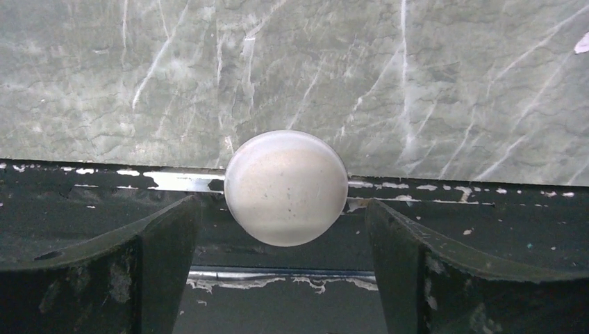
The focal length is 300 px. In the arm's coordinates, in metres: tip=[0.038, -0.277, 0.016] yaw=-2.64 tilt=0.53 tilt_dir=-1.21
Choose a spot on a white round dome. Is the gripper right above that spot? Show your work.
White round dome: at (285, 173)
Going straight down, the gripper lands at: (281, 204)
Offset right in the image ≈ 0.002 m
Offset up in the image ≈ 0.018 m
Image right, in the arm's axes = (cos(yaw), sin(yaw)) = (cos(-2.64), sin(-2.64)) = (-0.877, -0.481)
Image up, in the arm's axes = (-sin(yaw), cos(yaw)) = (0.481, -0.877)
Move = offset right × image right + offset up × image up = 0.002 × (-0.877, -0.481) + 0.018 × (0.481, -0.877) = (0.007, -0.017) m
Target = tip + move = (0.038, -0.277) + (0.007, -0.017) = (0.045, -0.294) m
Length of the move = √(0.007² + (-0.017)²) = 0.018 m
Lined up (within 0.02 m)? 0.018 < 0.02, so yes
